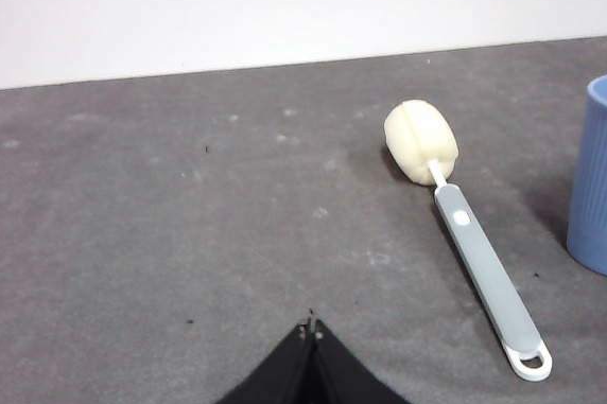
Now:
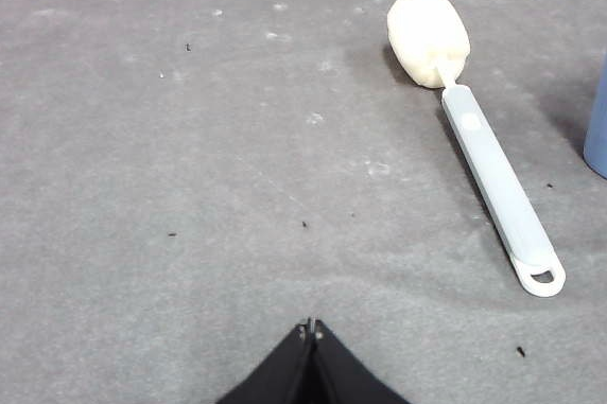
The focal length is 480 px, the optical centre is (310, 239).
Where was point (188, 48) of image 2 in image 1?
[207, 149]
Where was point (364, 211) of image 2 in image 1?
[366, 299]
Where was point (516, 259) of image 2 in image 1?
[506, 344]
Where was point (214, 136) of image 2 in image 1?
[230, 229]
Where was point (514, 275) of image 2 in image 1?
[505, 360]
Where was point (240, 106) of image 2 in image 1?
[253, 202]
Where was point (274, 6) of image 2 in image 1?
[284, 112]
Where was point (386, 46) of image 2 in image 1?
[384, 147]
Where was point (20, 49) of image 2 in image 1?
[56, 151]
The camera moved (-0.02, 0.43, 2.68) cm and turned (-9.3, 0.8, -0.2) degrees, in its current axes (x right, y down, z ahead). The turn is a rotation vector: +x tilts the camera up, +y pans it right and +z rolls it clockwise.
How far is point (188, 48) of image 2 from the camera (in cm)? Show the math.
Same point in image 1: (207, 149)
Lens distortion: small
With the camera's turn undone = (207, 149) rotated by (9.3, -0.8, 0.2) degrees = (196, 64)
Disparity in y = 64 − 48 = 16 px
Pixels from centre = 64 − 239 = -175 px
Depth = (focal length × move down − pixels from centre × move ahead) ÷ disparity = (480 × 0.43 − (-175) × 2.68) ÷ 16 = (206.4 − (-469)) ÷ 16 = 675.4 ÷ 16 = 42.2 cm
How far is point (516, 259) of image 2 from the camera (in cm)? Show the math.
Same point in image 1: (506, 344)
Lens distortion: small
With the camera's turn undone = (506, 344) rotated by (9.3, -0.8, 0.2) degrees = (494, 265)
Disparity in x = 494 − 516 = -22 px
Pixels from centre = 494 − 310 = 184 px
Depth = (focal length × move right − pixels from centre × move ahead) ÷ disparity = (480 × (-0.02) − 184 × 2.68) ÷ (-22) = (-9.6 − 493.12) ÷ (-22) = -502.72 ÷ (-22) = 22.9 cm
